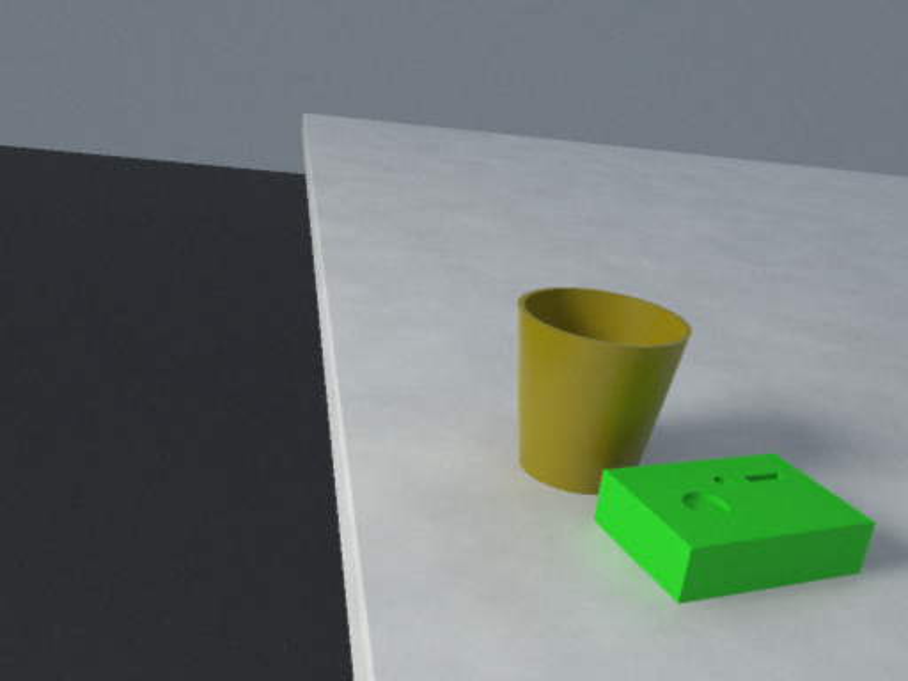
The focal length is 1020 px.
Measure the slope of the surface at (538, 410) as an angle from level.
81°
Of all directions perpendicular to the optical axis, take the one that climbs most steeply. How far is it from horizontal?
70°
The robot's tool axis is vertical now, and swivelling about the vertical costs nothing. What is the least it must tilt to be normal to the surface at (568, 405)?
81°
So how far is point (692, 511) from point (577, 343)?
8.5 centimetres
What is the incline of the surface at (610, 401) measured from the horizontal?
81°
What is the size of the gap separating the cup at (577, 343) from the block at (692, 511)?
1.6 centimetres
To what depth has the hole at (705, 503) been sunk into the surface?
0.3 centimetres
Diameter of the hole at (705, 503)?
2.0 centimetres
